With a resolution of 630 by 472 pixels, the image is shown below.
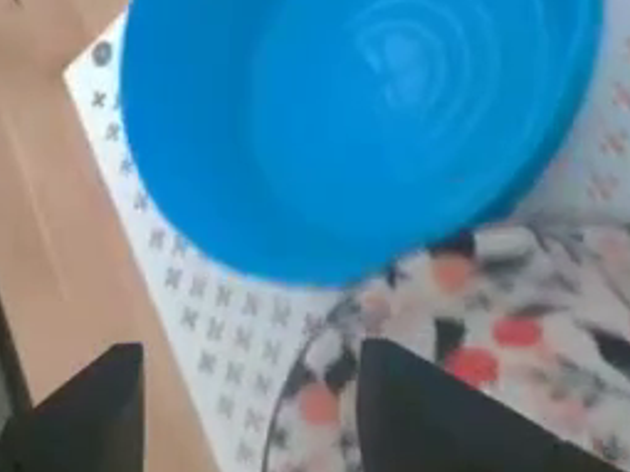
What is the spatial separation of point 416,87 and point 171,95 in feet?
0.22

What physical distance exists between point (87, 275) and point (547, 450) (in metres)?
0.44

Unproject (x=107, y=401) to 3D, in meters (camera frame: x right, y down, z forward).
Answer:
(-0.022, 0.017, 0.081)

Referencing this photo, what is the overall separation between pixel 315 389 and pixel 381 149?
7.6 centimetres

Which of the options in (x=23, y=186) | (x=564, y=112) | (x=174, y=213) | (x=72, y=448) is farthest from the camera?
(x=23, y=186)

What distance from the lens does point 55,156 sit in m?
0.51

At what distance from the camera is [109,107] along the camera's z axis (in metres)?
0.30

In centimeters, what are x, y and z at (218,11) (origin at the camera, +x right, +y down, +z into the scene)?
(-2.9, -6.6, 23.3)

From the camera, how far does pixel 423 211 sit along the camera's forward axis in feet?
0.69

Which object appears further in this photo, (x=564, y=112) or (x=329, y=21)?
(x=329, y=21)

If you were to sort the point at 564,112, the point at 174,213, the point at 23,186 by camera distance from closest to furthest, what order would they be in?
the point at 564,112 → the point at 174,213 → the point at 23,186

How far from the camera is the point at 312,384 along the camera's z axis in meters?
0.18

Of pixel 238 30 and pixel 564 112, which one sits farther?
pixel 238 30

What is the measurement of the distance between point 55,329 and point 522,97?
1.234ft

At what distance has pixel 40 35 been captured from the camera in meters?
0.53

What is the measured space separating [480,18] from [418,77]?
21mm

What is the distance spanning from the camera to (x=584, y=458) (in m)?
0.07

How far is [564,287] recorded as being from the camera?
0.17 metres

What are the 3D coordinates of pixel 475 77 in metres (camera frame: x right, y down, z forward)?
(0.039, -0.040, 0.210)

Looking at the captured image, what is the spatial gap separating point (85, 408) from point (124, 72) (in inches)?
6.02

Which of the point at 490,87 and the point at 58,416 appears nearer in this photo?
the point at 58,416

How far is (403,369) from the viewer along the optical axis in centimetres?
9.7

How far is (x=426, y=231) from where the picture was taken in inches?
7.41
